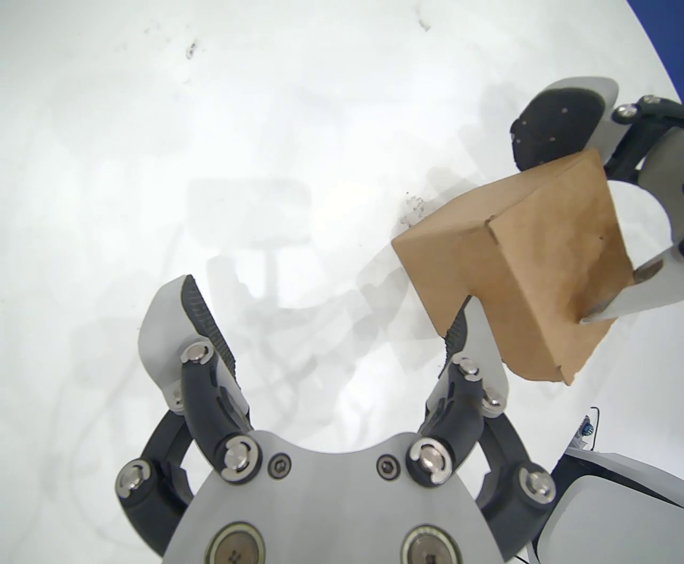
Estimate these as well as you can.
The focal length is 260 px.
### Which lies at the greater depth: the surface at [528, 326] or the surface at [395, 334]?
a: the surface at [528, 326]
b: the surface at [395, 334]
b

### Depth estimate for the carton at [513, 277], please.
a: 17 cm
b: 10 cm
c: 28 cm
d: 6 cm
b

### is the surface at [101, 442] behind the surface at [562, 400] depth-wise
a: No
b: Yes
a

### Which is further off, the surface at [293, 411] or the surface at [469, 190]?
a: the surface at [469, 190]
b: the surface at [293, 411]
a

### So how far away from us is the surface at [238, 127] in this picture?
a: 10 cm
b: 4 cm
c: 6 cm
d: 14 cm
d

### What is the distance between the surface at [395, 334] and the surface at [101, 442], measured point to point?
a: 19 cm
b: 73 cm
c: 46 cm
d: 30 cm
a

